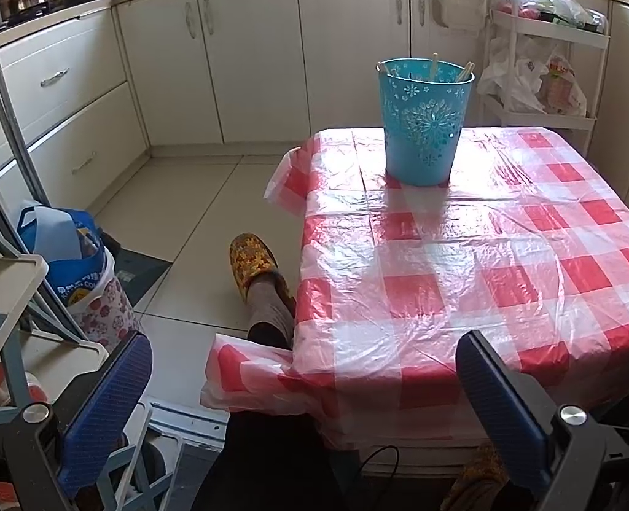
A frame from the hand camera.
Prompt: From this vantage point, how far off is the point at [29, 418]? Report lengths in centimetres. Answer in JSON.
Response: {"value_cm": 6.2}

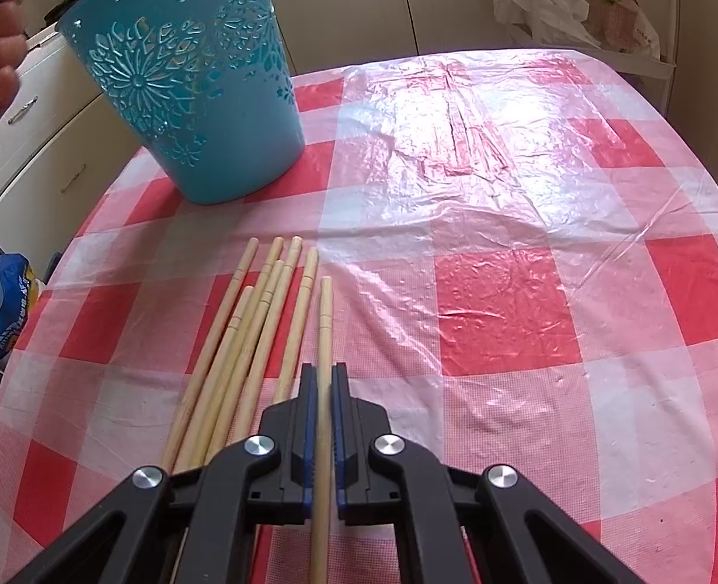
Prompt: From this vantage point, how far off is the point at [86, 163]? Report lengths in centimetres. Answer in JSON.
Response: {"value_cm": 97.0}

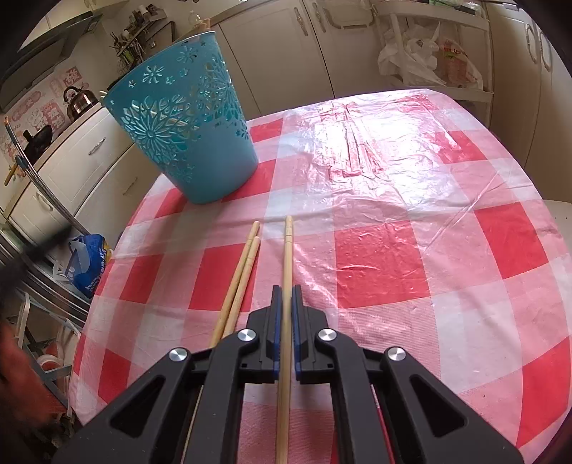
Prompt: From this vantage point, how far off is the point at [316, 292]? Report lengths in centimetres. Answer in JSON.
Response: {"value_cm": 12.9}

